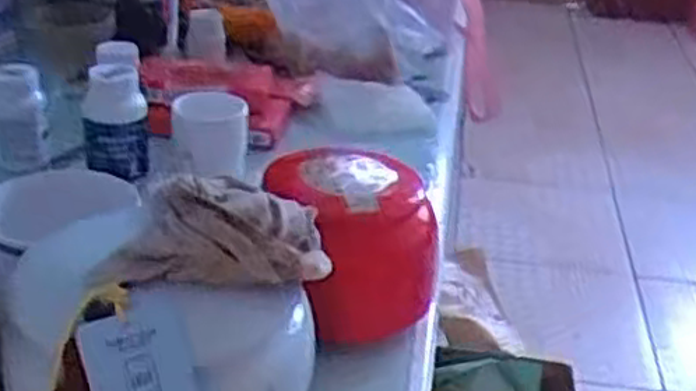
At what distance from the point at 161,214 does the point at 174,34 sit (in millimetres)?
602

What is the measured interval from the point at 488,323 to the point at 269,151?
1.464 feet

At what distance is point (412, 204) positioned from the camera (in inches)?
25.17

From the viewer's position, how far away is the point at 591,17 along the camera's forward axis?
226.7cm

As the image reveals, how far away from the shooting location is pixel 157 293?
47.1cm

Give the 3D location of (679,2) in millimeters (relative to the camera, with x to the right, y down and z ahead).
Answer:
(808, -471, 2314)

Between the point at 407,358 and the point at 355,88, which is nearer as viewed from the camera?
the point at 407,358

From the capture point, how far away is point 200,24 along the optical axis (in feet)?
3.27

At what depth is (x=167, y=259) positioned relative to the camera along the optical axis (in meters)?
0.49

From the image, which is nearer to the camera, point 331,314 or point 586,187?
point 331,314

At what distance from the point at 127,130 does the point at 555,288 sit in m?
0.83

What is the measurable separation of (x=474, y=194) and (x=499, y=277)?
227 millimetres

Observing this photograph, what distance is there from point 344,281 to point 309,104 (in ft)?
1.22

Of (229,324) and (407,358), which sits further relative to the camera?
(407,358)

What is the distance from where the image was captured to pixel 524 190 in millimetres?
1654

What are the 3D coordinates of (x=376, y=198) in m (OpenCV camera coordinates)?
(0.019, 0.002, 0.620)

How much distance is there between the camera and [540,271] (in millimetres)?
1423

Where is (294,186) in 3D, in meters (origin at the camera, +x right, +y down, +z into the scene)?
(-0.036, -0.006, 0.625)

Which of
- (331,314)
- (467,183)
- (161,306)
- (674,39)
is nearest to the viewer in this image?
(161,306)

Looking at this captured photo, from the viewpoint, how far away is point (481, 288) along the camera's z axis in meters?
1.23

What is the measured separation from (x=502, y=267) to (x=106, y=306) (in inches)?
39.77

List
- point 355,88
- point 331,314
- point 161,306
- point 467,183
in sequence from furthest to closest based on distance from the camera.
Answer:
point 467,183, point 355,88, point 331,314, point 161,306

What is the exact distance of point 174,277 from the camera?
0.48m
